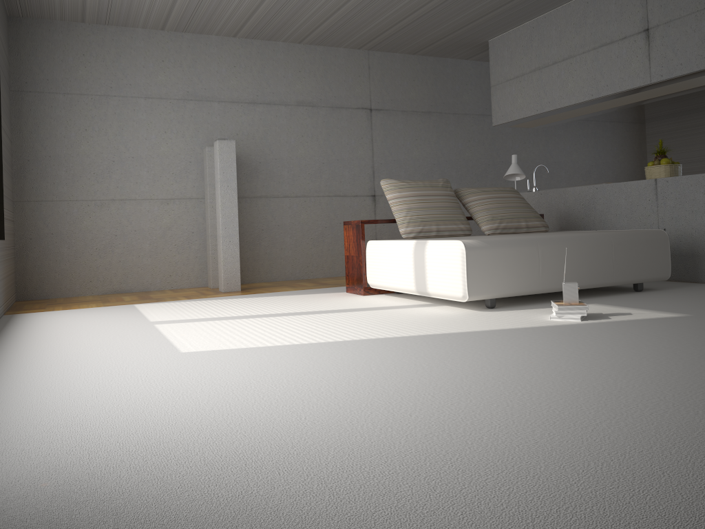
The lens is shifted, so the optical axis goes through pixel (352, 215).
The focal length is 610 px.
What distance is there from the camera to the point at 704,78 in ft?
19.5

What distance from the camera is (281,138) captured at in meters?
7.99

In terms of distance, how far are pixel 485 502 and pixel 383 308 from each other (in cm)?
342

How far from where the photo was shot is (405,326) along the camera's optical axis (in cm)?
389

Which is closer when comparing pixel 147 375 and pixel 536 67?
pixel 147 375

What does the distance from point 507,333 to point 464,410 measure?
1.50m

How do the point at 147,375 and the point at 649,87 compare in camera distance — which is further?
the point at 649,87

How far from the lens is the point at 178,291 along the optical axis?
699 cm

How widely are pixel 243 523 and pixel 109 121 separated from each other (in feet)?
21.6

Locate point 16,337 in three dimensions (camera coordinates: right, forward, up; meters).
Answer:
(-2.25, 4.07, -0.82)

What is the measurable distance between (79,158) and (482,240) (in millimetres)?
4844

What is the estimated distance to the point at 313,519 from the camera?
1.34 meters

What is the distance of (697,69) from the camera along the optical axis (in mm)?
5618

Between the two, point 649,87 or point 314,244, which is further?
point 314,244

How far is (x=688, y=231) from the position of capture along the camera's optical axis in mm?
5742

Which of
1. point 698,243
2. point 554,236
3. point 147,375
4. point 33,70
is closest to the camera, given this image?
point 147,375

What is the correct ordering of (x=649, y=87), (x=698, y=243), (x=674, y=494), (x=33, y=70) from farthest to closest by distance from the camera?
(x=33, y=70)
(x=649, y=87)
(x=698, y=243)
(x=674, y=494)

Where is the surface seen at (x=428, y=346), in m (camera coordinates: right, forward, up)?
(0.40, 3.20, -0.69)

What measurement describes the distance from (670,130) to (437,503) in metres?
10.7

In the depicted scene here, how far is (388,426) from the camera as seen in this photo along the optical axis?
1.94 m

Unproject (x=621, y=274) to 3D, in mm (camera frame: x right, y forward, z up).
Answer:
(2200, 4980, -480)

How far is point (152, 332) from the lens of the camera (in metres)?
4.07

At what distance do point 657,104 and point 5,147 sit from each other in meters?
10.0
